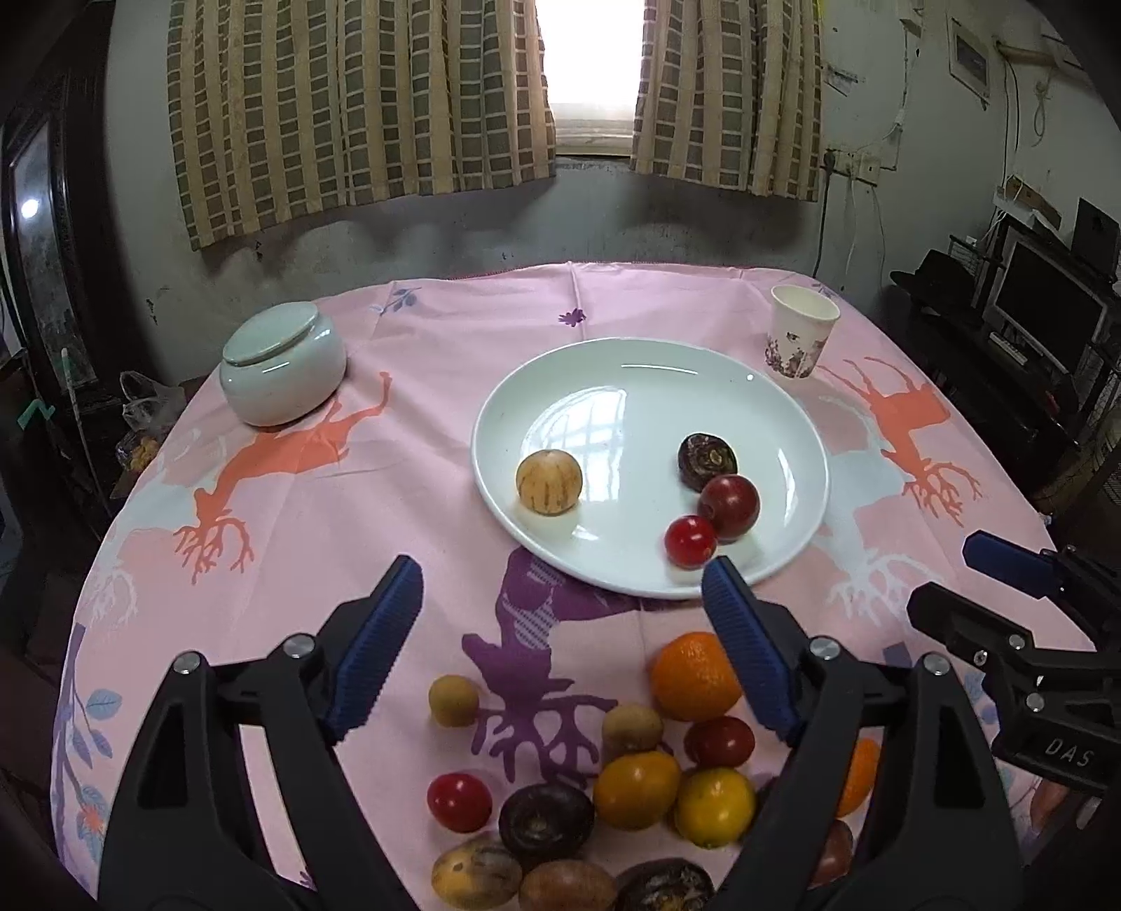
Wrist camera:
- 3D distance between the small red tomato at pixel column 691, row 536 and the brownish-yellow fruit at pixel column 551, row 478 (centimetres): 8.9
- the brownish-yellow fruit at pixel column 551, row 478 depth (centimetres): 25.9
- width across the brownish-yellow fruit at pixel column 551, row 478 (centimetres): 4.1
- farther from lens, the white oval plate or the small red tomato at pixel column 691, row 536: white oval plate
